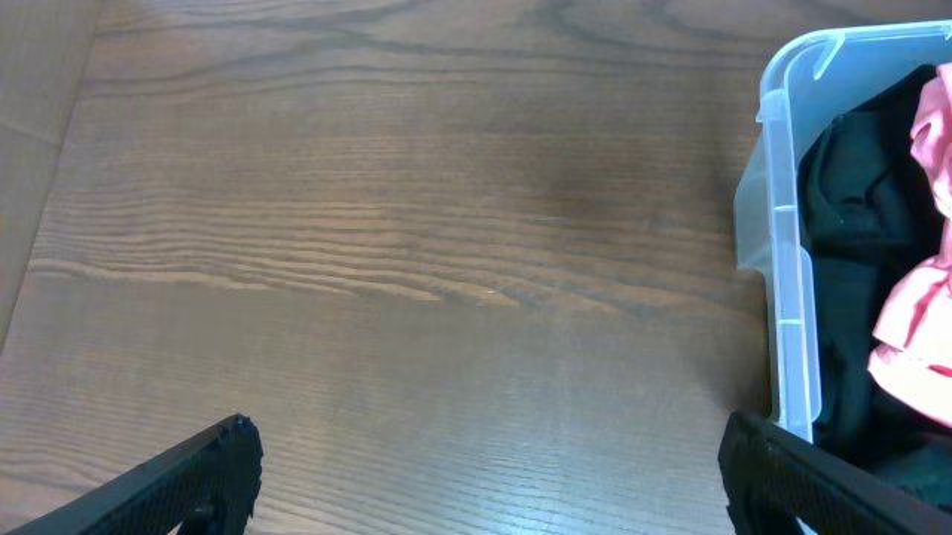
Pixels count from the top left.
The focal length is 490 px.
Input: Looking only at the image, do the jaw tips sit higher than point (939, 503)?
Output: Yes.
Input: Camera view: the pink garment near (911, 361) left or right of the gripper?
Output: The pink garment near (911, 361)? right.
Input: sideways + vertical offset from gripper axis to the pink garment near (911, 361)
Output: It's 20.8 centimeters right and 6.9 centimeters down in the gripper's frame.
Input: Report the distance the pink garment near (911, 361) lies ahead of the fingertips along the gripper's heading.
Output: Something like 11.7 centimeters.
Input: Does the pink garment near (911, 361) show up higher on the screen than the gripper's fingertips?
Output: Yes.
